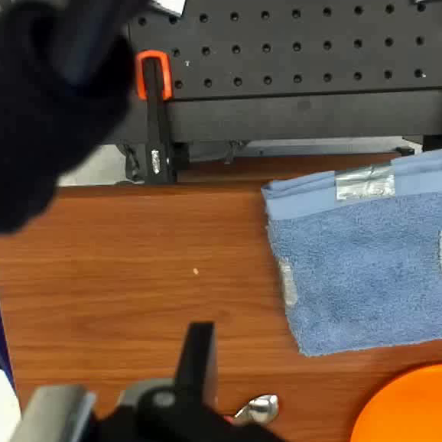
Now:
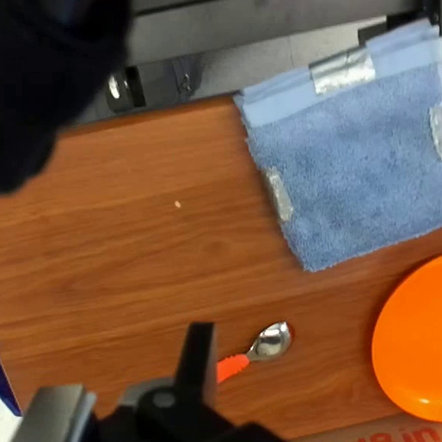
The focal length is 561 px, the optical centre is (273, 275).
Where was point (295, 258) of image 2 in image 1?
[294, 340]
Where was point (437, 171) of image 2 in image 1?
[438, 288]
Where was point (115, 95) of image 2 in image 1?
[156, 170]
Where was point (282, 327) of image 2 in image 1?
[272, 399]
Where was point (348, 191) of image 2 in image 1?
[351, 291]
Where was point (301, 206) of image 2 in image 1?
[305, 297]
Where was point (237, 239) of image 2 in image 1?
[243, 312]
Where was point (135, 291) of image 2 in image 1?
[143, 340]
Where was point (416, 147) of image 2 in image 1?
[422, 263]
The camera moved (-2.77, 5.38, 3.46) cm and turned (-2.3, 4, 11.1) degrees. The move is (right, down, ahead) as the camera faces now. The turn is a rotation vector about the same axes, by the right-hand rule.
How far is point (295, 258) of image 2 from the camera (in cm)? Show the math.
Match in image 1: (294, 340)
Lens distortion: small
Corrected for the turn = (294, 340) rotated by (2.3, -4, -11.1) degrees = (265, 316)
Shift in y = 316 - 258 = 58 px
Pixels from centre = 316 - 275 = 41 px
Depth = (focal length * move down - pixels from centre * move ahead) / shift = (561 * 5.38 - 41 * 3.46) / 58 = (3018.18 - 141.86) / 58 = 2876.32 / 58 = 49.6 cm
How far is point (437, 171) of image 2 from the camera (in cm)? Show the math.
Match in image 1: (438, 288)
Lens distortion: small
Corrected for the turn = (438, 288) rotated by (2.3, -4, -11.1) degrees = (394, 238)
Shift in y = 238 - 171 = 67 px
Pixels from centre = 238 - 275 = -37 px
Depth = (focal length * move down - pixels from centre * move ahead) / shift = (561 * 5.38 - (-37) * 3.46) / 67 = (3018.18 - (-128.02)) / 67 = 3146.2 / 67 = 47.0 cm
